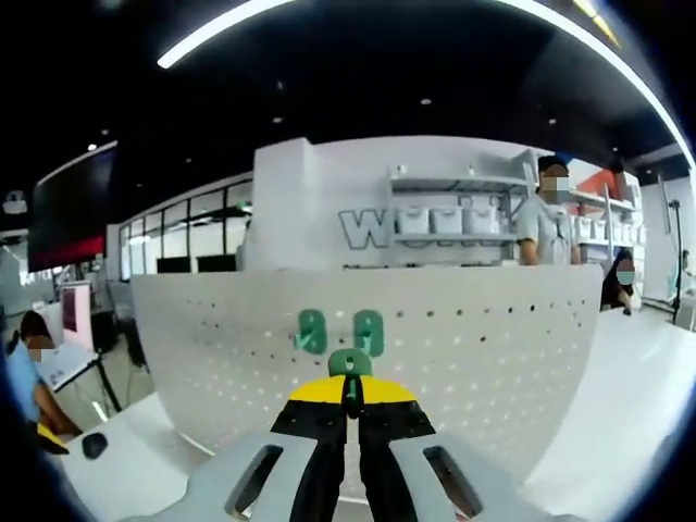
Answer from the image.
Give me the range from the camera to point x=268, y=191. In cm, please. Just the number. 261.4
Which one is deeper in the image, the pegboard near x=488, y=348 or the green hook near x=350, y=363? pegboard
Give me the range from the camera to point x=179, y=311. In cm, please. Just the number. 24.8
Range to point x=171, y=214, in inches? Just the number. 148.1
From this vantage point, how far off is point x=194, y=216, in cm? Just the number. 366.4
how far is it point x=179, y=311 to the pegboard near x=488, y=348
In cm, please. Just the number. 36.9
